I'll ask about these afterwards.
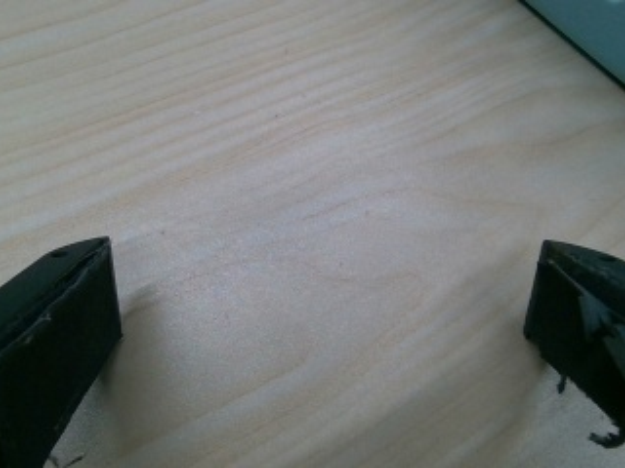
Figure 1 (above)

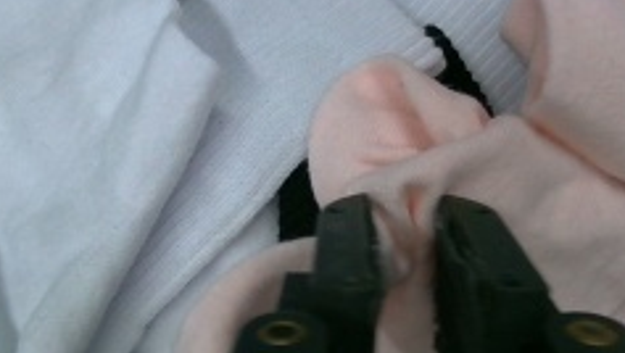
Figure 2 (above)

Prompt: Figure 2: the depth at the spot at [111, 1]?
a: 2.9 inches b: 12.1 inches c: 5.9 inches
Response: c

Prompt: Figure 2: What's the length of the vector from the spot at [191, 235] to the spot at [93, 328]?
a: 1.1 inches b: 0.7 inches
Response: a

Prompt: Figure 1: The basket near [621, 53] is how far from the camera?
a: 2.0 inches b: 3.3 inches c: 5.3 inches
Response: c

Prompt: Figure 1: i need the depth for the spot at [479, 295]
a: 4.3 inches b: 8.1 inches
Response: a

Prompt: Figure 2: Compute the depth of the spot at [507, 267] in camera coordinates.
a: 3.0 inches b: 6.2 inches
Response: a

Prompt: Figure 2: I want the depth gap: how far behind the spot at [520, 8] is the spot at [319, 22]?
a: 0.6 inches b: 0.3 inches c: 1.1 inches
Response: c

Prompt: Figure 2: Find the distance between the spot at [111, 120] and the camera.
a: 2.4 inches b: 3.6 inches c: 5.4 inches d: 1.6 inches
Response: c

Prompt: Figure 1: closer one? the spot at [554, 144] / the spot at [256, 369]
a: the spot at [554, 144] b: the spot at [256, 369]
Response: b

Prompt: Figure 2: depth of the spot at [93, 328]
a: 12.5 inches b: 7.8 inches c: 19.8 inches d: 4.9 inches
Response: d

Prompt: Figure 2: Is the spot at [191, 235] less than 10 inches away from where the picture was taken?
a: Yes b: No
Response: a

